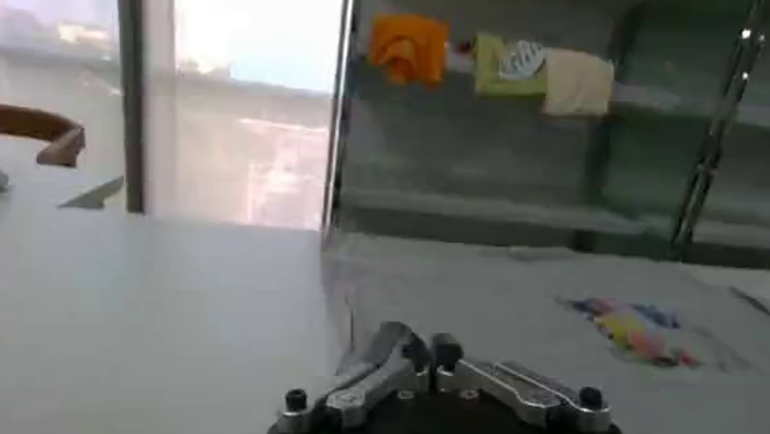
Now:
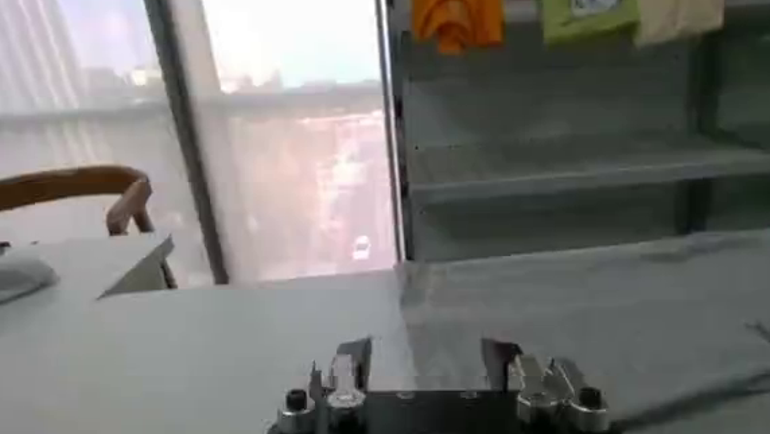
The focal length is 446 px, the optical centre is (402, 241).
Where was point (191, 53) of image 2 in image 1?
[154, 25]
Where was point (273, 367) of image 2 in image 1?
[214, 272]
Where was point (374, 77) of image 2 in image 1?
[324, 91]
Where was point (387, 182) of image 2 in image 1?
[320, 187]
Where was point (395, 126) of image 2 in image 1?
[338, 134]
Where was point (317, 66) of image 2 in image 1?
[275, 68]
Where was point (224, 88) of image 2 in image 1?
[178, 66]
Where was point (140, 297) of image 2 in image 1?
[94, 213]
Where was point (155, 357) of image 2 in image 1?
[113, 253]
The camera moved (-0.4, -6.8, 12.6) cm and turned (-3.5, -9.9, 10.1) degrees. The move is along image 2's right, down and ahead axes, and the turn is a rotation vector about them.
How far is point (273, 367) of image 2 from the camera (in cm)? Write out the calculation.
Match in image 1: (214, 272)
Lens distortion: small
Corrected for the turn = (214, 272) rotated by (3.5, 9.9, -10.1) degrees = (305, 268)
Parallax in y = 268 - 367 = -99 px
Pixels from centre = 268 - 241 = 27 px
Depth = (focal length × move down - pixels from centre × move ahead) / parallax = (446 × (-6.8) - 27 × 12.6) / (-99) = (-3032.8 - 340.2) / (-99) = -3373 / (-99) = 34.1 cm
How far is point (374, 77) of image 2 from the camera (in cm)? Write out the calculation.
Match in image 1: (324, 91)
Lens distortion: small
Corrected for the turn = (324, 91) rotated by (3.5, 9.9, -10.1) degrees = (373, 73)
Parallax in y = 73 - 77 = -4 px, too small to triangulate
Estimated depth ≈ 144.4 cm
